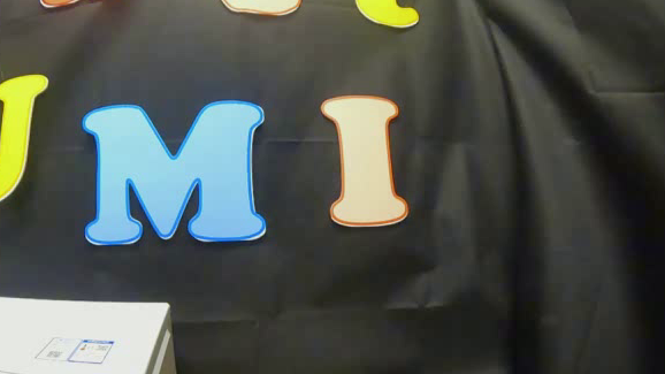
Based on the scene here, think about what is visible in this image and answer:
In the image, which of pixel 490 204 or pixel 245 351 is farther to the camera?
pixel 490 204

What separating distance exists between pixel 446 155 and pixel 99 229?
736 millimetres

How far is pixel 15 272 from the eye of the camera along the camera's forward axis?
1.575ft

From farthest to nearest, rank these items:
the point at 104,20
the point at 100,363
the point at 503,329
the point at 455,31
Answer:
the point at 455,31, the point at 503,329, the point at 104,20, the point at 100,363

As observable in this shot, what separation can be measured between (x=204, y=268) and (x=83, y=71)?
501mm

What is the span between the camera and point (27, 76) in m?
0.508

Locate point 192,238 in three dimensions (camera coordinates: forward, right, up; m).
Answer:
(0.635, -0.255, -0.105)

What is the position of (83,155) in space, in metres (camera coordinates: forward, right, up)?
(0.557, -0.439, 0.082)

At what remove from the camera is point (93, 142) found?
56.8 cm

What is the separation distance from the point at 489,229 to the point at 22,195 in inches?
37.94

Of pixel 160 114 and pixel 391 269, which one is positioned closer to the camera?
pixel 160 114

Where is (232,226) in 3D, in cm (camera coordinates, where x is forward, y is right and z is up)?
(66.3, -18.4, -8.1)

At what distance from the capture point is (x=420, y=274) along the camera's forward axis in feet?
2.483

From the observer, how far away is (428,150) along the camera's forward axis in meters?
0.800

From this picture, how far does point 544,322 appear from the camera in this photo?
640 mm

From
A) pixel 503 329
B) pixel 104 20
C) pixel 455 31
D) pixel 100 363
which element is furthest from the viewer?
pixel 455 31

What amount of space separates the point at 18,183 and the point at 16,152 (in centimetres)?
6.8

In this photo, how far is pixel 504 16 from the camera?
2.609 ft

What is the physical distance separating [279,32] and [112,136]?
423 millimetres

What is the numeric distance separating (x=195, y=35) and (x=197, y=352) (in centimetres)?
72.9

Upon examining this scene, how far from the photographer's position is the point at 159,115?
0.625m

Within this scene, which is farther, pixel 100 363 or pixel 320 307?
pixel 320 307

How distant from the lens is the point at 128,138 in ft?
1.958
